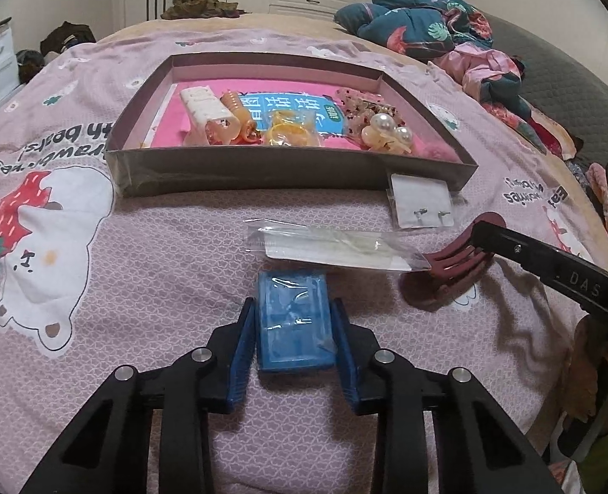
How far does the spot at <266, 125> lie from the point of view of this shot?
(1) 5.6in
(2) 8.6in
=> 2
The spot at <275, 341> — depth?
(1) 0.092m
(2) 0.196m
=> 1
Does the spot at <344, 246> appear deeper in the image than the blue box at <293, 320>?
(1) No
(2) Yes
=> 2
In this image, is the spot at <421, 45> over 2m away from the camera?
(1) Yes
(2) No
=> 2
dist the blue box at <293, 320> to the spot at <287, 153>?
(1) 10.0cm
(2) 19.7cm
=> 1
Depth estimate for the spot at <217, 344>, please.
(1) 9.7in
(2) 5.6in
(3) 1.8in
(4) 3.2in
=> 4
